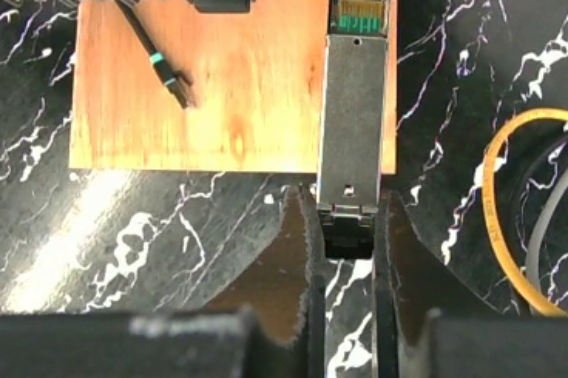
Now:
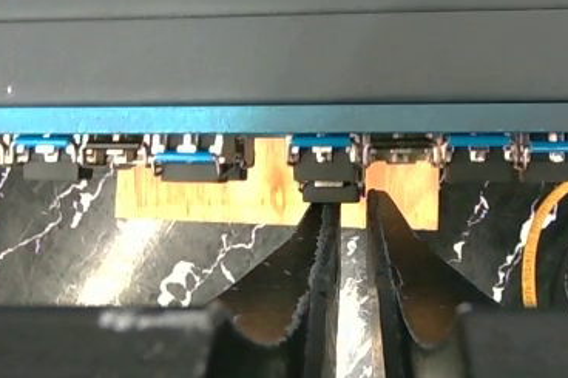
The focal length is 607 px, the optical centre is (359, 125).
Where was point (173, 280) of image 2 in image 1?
[130, 231]
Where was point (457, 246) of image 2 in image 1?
[414, 190]
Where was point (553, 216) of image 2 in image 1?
[503, 159]
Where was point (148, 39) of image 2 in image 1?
out of view
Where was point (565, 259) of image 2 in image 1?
[516, 199]
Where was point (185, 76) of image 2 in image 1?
out of view
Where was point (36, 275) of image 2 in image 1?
out of view
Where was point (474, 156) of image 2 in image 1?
out of view
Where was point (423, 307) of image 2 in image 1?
on the gripper
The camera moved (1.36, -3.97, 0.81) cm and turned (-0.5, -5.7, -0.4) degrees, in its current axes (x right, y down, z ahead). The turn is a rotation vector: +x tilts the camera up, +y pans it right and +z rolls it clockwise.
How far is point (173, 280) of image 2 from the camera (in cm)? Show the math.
In image 1: (130, 231)
Lens distortion: small
With the camera's turn undone = (130, 231) rotated by (0.5, 5.7, 0.4) degrees = (196, 221)
Shift in y = 221 - 280 = -59 px
Pixels from centre = 221 - 125 = 96 px
Depth = (focal length · move down - pixels from centre · move ahead) / shift = (607 · (-3.97) - 96 · 0.81) / (-59) = (-2409.79 - 77.76) / (-59) = -2487.55 / (-59) = 42.2 cm
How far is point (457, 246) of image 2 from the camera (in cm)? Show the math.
In image 1: (414, 190)
Lens distortion: small
With the camera's turn undone = (414, 190) rotated by (0.5, 5.7, 0.4) degrees = (475, 186)
Shift in y = 186 - 246 = -60 px
Pixels from centre = 186 - 125 = 61 px
Depth = (focal length · move down - pixels from centre · move ahead) / shift = (607 · (-3.97) - 61 · 0.81) / (-60) = (-2409.79 - 49.41) / (-60) = -2459.2 / (-60) = 41.0 cm
